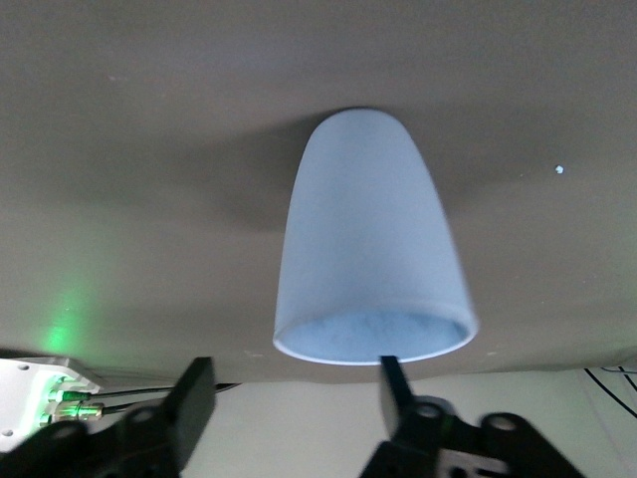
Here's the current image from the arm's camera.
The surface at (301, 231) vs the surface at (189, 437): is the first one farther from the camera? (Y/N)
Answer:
Y
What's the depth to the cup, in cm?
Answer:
About 13.0cm.
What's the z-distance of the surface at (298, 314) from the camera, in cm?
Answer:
Roughly 13.2cm from the viewpoint.
